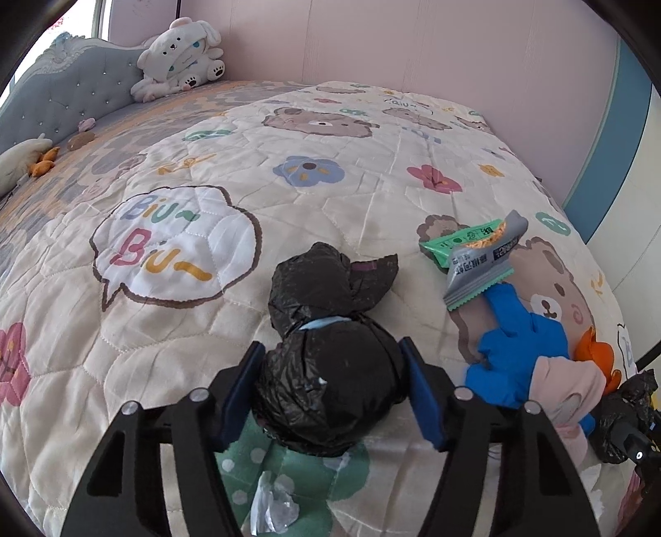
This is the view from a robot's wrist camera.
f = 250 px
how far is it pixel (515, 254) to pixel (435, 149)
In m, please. 0.311 m
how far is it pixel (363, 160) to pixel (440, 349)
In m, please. 0.267 m
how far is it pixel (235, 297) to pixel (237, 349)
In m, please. 0.036 m
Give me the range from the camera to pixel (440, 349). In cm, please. 13.9 cm
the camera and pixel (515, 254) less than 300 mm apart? yes
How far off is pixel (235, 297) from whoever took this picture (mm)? 152 mm
